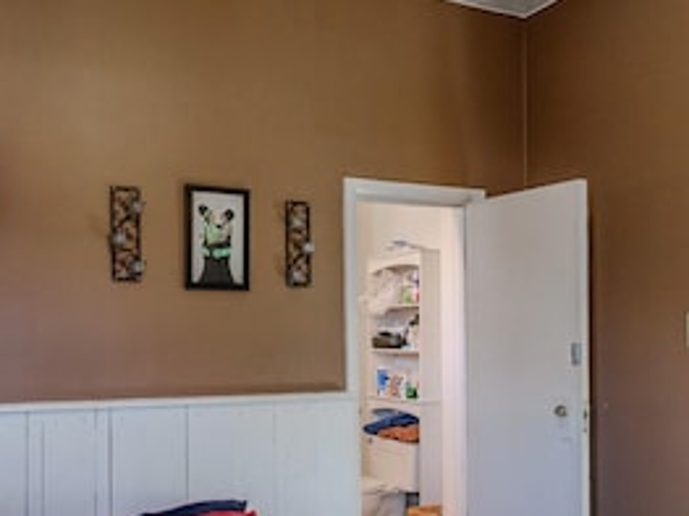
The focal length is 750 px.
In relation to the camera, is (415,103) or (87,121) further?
(415,103)

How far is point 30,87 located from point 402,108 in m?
1.67

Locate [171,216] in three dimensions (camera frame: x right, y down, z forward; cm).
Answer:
(-70, -16, 296)

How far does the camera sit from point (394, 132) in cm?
356

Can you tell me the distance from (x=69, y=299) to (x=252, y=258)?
30.8 inches

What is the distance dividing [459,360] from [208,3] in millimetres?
2080

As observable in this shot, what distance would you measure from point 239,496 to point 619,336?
178cm

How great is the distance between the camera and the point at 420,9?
368 centimetres

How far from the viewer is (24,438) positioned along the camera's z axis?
2.54 metres

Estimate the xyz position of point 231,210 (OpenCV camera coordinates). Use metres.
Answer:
(-0.48, -0.19, 3.08)

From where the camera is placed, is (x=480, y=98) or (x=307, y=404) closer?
(x=307, y=404)

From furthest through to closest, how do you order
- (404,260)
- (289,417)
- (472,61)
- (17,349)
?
(404,260) → (472,61) → (289,417) → (17,349)

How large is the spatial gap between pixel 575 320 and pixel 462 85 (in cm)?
128

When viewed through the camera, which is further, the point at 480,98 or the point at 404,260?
the point at 404,260

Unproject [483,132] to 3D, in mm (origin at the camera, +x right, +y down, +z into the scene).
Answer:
(662, -608, 3829)

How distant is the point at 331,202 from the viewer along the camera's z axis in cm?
335

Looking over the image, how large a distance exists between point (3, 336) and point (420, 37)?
2.31m

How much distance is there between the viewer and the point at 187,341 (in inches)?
116

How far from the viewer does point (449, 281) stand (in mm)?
4086

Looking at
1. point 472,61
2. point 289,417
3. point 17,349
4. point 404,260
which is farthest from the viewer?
point 404,260

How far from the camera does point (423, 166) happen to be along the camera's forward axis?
3.63 metres

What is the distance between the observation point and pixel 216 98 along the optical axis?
3106 millimetres

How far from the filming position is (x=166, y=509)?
2.78 metres
